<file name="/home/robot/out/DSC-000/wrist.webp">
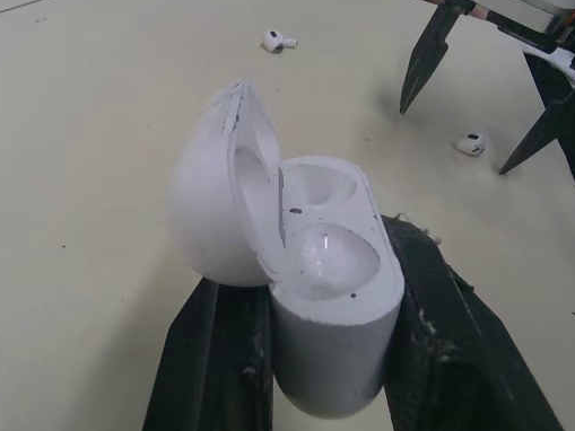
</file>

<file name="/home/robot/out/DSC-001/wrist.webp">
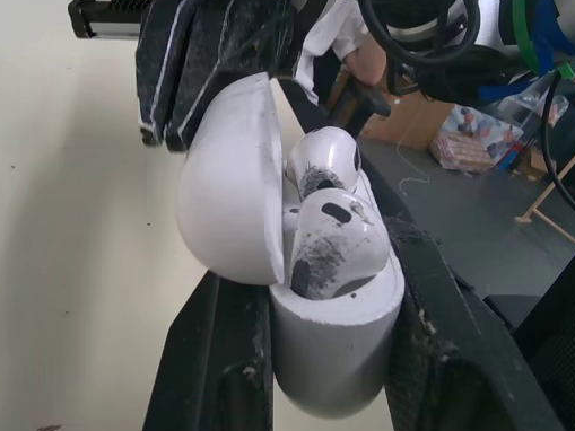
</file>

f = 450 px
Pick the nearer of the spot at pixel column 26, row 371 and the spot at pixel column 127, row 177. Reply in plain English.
The spot at pixel column 26, row 371 is closer.
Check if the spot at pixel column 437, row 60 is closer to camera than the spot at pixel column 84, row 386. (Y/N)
N
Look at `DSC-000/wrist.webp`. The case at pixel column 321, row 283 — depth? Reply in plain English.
Approximately 2.6 inches.
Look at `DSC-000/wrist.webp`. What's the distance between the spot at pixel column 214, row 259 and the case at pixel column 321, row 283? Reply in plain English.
Approximately 0.6 inches.
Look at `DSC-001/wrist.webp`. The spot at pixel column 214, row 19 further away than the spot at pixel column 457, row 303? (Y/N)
Y
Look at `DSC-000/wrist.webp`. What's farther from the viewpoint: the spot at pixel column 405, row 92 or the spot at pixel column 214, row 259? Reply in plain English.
The spot at pixel column 405, row 92 is more distant.
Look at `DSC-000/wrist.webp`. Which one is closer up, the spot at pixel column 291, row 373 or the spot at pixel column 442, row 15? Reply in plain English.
It's the spot at pixel column 291, row 373.
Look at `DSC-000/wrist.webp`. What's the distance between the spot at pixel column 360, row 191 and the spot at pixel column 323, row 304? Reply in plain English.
I'd say 1.1 inches.
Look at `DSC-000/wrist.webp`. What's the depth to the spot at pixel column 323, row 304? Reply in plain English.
The spot at pixel column 323, row 304 sits about 2.5 inches away.
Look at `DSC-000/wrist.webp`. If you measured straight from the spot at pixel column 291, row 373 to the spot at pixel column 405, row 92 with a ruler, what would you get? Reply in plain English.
Roughly 9.8 inches in a straight line.
